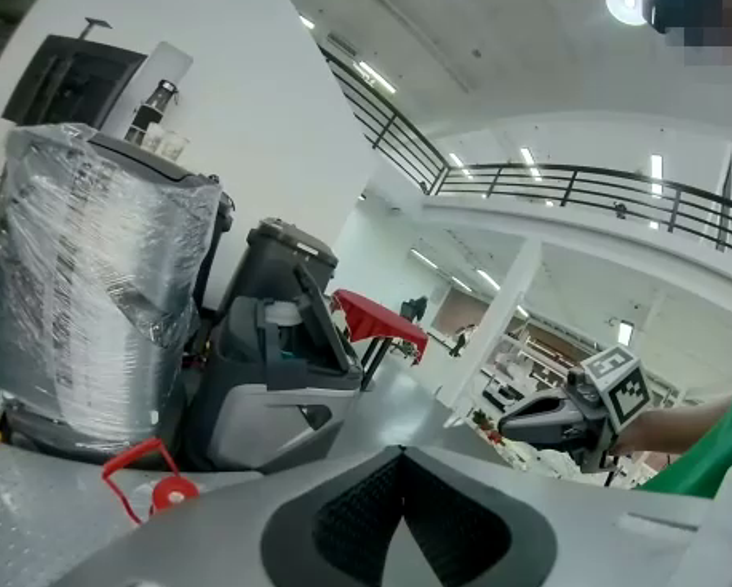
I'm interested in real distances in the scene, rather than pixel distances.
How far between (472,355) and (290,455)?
95.28 inches

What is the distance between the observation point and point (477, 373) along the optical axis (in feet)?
8.636

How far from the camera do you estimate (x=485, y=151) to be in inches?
246.92

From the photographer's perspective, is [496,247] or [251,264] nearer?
[251,264]

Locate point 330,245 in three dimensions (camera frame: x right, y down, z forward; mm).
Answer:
(-347, -462, 2366)

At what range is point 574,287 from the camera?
3.335 m

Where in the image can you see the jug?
(157, 487)

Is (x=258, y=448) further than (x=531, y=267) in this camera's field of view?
No

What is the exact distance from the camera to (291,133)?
1893mm

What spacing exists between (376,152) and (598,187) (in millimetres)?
3291

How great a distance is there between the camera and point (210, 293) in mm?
1962

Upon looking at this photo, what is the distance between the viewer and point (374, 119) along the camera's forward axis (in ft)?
11.867

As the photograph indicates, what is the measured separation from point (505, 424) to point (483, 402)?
9.494ft

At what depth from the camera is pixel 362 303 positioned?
2174mm

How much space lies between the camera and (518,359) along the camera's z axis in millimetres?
2521

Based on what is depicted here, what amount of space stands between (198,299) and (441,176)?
187.21 inches

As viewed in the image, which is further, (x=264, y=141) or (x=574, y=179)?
(x=574, y=179)

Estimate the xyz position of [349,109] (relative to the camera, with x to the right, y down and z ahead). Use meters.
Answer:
(-0.196, -1.686, 2.027)
